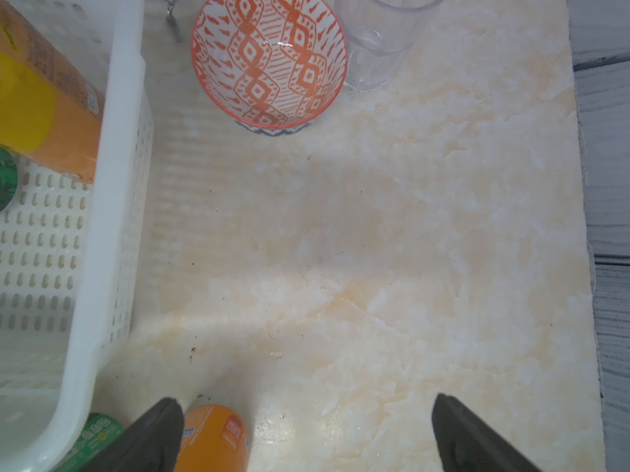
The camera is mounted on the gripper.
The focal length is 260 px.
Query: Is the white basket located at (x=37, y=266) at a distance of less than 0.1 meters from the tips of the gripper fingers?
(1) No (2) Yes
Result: (1) No
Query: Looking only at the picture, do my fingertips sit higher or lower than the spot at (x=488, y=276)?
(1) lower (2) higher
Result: (1) lower
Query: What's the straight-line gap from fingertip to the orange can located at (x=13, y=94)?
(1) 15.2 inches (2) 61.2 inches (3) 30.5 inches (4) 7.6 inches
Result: (4) 7.6 inches
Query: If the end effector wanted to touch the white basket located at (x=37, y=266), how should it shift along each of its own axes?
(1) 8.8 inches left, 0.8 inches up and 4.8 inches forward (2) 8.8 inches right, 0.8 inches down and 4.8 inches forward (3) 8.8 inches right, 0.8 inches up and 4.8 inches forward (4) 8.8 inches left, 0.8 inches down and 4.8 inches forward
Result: (4) 8.8 inches left, 0.8 inches down and 4.8 inches forward
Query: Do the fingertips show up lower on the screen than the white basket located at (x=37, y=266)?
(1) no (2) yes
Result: (2) yes
